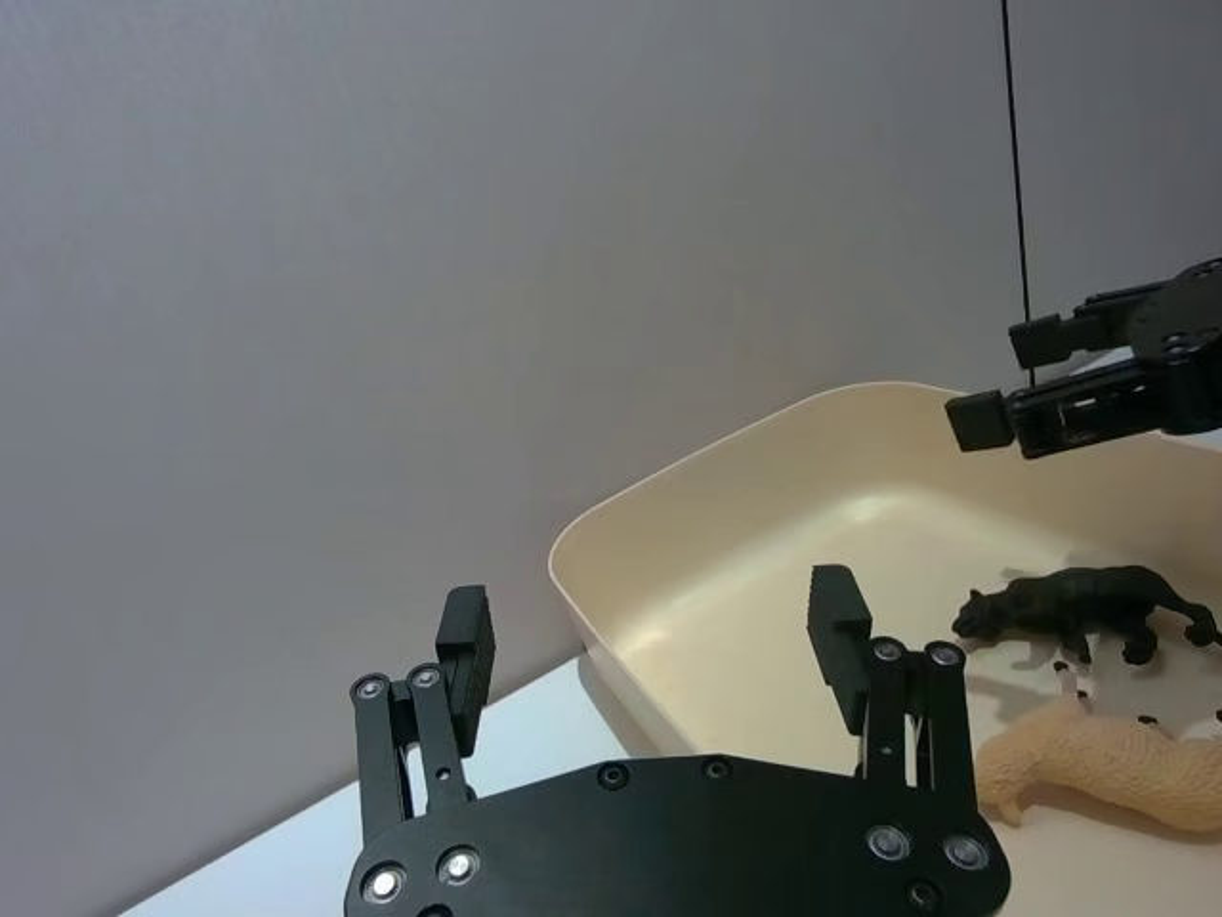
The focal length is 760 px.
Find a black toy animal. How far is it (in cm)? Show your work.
Position in the image: (1066, 602)
Opposite edges: (1087, 568), (1087, 663)
Size in the image = 663 - 568 = 95 px
Physical size: about 4.2 cm
Distance from the camera = focal length * physical size / size in the image = 760 * 4.2 / 95 = 33.6 cm
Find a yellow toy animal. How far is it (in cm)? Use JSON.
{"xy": [1127, 763], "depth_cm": 26.1}
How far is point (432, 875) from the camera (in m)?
0.11
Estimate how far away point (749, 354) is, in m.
0.44
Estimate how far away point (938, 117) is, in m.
0.47
